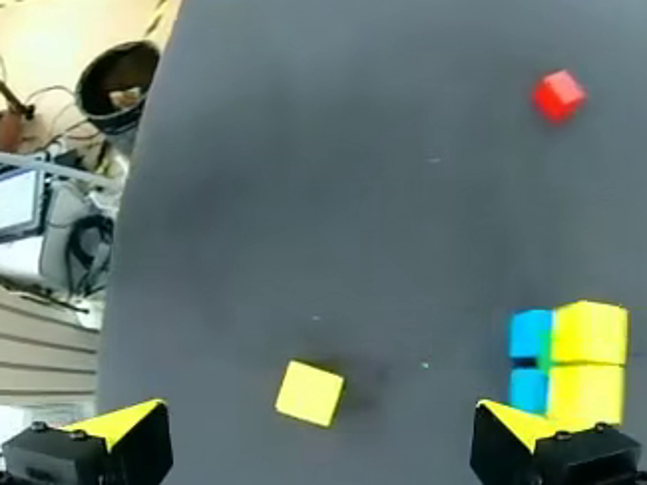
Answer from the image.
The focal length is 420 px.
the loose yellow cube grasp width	0.033 metres
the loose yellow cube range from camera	0.230 metres
